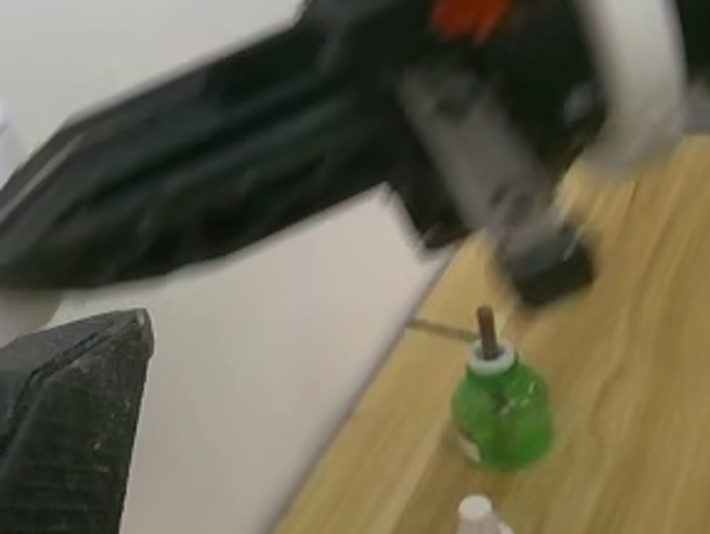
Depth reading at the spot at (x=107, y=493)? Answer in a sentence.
That's 8.8 centimetres.
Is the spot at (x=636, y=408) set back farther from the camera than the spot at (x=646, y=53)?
Yes.
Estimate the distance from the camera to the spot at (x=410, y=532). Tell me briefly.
About 42.6 centimetres.
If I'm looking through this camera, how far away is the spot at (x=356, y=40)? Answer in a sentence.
That's 15.6 centimetres.
